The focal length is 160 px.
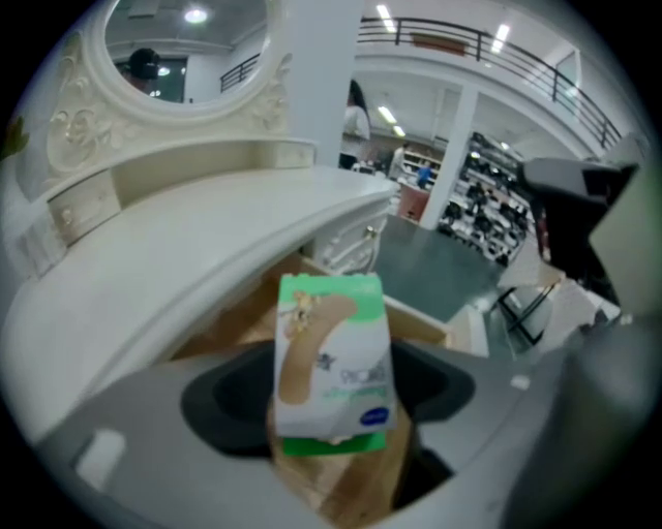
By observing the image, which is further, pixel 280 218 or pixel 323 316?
pixel 280 218

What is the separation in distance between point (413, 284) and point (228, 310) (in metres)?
1.185

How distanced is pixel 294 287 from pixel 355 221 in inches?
8.36

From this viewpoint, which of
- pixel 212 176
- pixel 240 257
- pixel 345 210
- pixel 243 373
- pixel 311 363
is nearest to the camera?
pixel 243 373

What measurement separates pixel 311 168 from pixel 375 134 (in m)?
5.475

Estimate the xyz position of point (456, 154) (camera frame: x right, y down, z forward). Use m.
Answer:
(1.717, -1.528, 1.518)

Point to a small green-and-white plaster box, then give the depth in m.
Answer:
(331, 363), 0.076 m

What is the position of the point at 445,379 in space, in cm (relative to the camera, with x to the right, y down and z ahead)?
(4.3, 4.3, 4.3)

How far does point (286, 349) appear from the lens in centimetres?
8.0

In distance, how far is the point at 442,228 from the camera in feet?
7.365

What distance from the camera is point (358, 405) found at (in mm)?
65

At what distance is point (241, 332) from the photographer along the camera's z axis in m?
0.179

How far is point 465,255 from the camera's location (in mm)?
1706

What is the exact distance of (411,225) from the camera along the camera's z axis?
2244mm

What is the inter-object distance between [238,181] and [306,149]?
0.923 feet

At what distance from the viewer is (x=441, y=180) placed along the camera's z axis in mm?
1818

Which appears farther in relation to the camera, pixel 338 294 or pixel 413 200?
pixel 413 200

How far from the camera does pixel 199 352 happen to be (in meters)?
0.143
